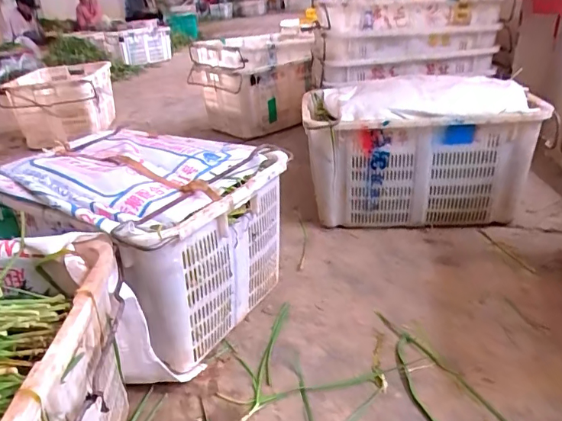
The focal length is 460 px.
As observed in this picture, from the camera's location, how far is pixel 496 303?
3.832 feet

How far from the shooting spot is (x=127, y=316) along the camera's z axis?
31.70 inches

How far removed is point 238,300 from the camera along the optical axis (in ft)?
3.364

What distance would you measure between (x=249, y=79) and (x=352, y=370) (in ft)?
6.317

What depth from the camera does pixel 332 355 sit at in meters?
0.997

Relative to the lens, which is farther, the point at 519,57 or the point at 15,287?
the point at 519,57

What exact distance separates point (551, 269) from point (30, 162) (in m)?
1.343

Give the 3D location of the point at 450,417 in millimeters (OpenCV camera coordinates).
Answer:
(300, 370, 840)

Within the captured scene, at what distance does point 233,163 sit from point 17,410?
2.411 ft

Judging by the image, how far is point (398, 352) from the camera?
0.979m

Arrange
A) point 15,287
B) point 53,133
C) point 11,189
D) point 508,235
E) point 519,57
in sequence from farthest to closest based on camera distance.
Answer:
point 53,133 > point 519,57 > point 508,235 > point 11,189 > point 15,287

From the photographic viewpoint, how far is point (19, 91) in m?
2.033

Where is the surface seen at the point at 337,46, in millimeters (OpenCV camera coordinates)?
(237, -700, 1979)

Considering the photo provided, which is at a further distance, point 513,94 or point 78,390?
point 513,94

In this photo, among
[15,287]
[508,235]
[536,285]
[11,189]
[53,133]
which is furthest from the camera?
[53,133]

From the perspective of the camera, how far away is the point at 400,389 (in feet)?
2.958

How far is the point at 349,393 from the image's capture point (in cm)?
90.0

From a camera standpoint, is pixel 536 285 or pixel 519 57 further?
pixel 519 57

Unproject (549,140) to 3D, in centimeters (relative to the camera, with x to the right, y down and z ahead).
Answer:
(77.1, -20.2, 137.8)

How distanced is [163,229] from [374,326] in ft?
1.874

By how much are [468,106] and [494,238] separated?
1.357 ft

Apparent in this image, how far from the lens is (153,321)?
0.904 meters

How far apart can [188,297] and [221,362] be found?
19.9 centimetres
